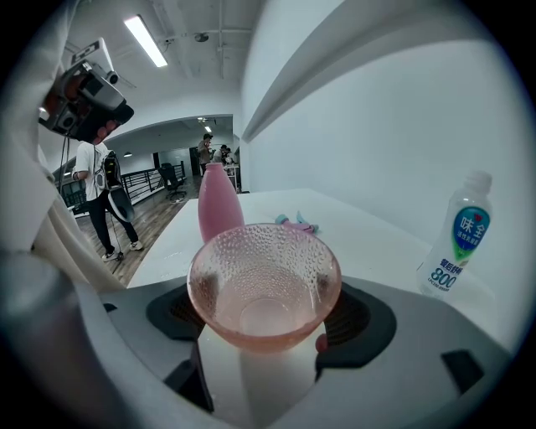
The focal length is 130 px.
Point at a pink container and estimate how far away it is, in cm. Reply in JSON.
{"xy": [219, 206], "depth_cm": 19.3}
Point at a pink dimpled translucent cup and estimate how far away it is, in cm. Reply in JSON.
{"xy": [265, 283], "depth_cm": 9.8}
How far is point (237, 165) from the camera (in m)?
3.75
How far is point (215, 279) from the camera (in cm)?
7.2
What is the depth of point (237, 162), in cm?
404.7
